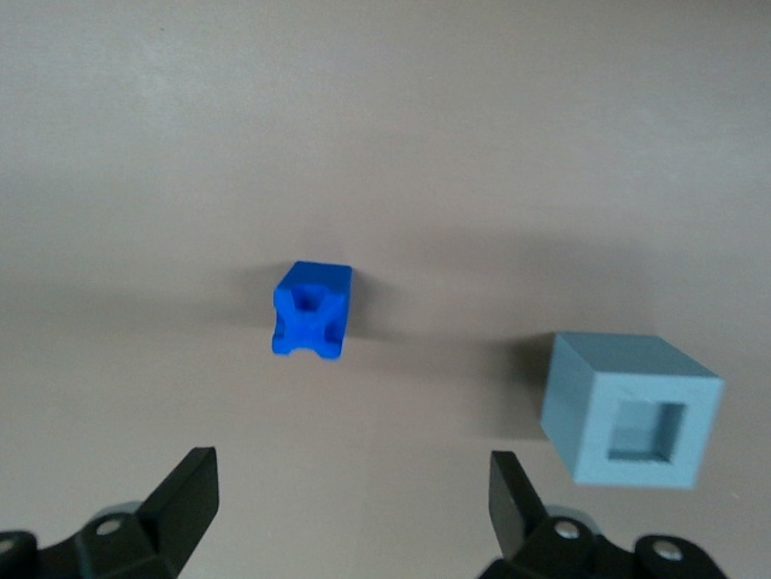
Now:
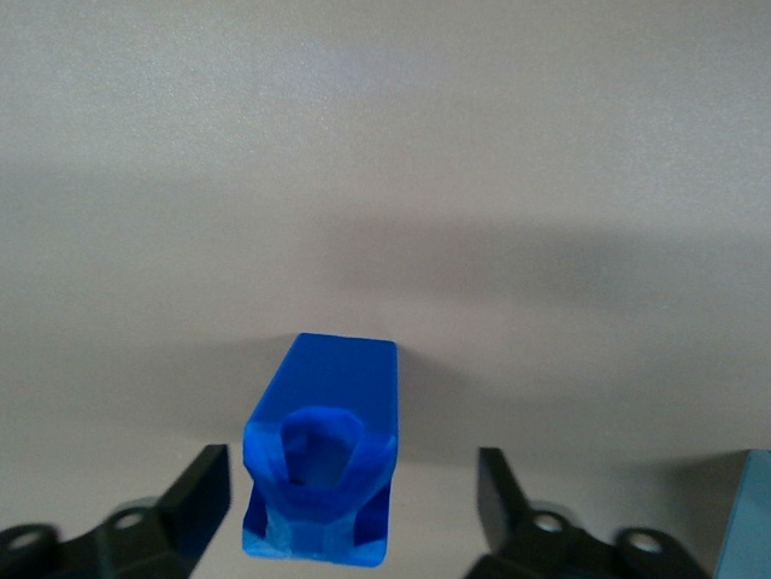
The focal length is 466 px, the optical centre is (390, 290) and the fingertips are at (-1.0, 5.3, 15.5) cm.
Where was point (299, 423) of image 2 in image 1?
[298, 291]
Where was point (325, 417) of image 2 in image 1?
[311, 290]
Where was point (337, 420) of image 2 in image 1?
[317, 290]
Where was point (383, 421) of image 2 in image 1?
[341, 290]
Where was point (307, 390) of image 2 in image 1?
[302, 279]
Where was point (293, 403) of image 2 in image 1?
[295, 282]
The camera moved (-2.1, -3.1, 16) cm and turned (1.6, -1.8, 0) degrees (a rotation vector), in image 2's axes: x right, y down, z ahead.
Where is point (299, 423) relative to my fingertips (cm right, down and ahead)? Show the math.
Same point in image 1: (298, 291)
Lens distortion: small
Corrected for the turn = (298, 291) rotated by (-1.6, 1.8, 0) degrees = (313, 304)
Parallax in y = 304 - 423 = -119 px
Pixels from centre = 304 - 290 = 14 px
Depth = (focal length · move down - pixels from centre · move ahead) / parallax = (466 · (-3.1) - 14 · 16) / (-119) = (-1444.6 - 224) / (-119) = -1668.6 / (-119) = 14.0 cm
Right of the camera = (x - centre x) · depth / focal length = (299 - 390) · 14.0 / 466 = -2.7 cm
Down from the camera = (y - centre y) · depth / focal length = (423 - 290) · 14.0 / 466 = 4.0 cm
Offset = (right, down, depth) - fingertips = (-2.7, 4.0, 14.0) - (-1.0, 5.3, 15.5) = (-1.7, -1.3, -1.5) cm
Would closing now pinch that exact spot? maybe
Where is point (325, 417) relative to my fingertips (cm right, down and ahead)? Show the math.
Same point in image 1: (311, 290)
Lens distortion: small
Corrected for the turn = (311, 290) rotated by (-1.6, 1.8, 0) degrees = (326, 303)
Parallax in y = 303 - 417 = -114 px
Pixels from centre = 303 - 290 = 13 px
Depth = (focal length · move down - pixels from centre · move ahead) / parallax = (466 · (-3.1) - 13 · 16) / (-114) = (-1444.6 - 208) / (-114) = -1652.6 / (-114) = 14.5 cm
Right of the camera = (x - centre x) · depth / focal length = (325 - 390) · 14.5 / 466 = -2.0 cm
Down from the camera = (y - centre y) · depth / focal length = (417 - 290) · 14.5 / 466 = 4.0 cm
Offset = (right, down, depth) - fingertips = (-2.0, 4.0, 14.5) - (-1.0, 5.3, 15.5) = (-1.0, -1.3, -1.0) cm
Would closing now pinch that exact spot? maybe
